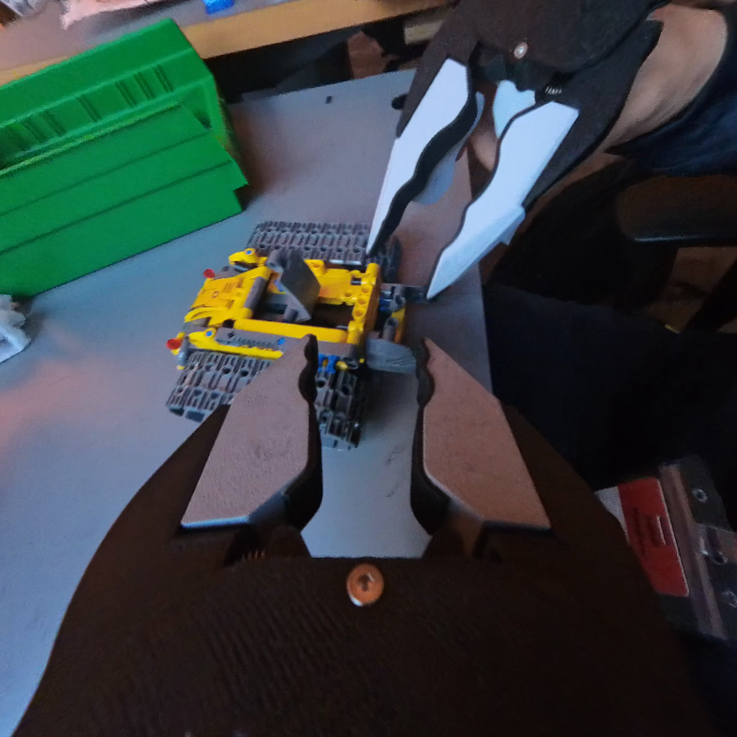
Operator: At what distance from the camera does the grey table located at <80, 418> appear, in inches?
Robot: 9.9
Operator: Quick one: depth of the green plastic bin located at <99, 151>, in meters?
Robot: 0.244
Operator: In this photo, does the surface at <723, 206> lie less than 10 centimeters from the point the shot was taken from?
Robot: No
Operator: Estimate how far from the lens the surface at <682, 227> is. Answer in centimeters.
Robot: 27.0
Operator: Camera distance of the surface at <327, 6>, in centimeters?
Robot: 35.5
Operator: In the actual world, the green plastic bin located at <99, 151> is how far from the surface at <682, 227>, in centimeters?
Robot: 48.9
